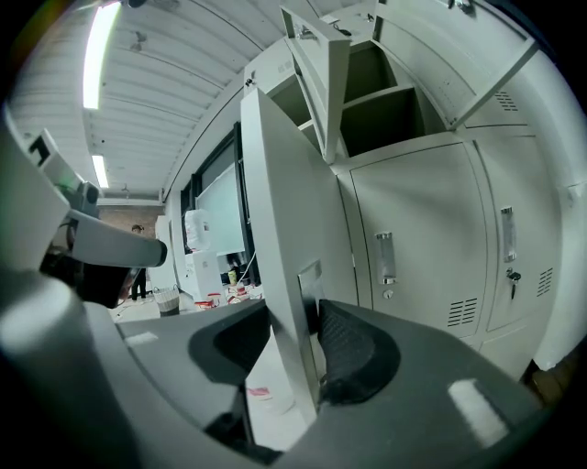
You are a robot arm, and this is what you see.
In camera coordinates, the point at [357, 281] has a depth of 28.2 cm.
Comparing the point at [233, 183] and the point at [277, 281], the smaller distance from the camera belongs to the point at [277, 281].
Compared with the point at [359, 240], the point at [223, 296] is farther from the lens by 55.1 cm.
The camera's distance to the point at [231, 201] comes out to 179.5 cm.
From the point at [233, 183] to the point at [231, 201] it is 24.3 cm.
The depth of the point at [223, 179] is 191.4 cm.
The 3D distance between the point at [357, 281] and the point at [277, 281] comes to 25.9 cm.
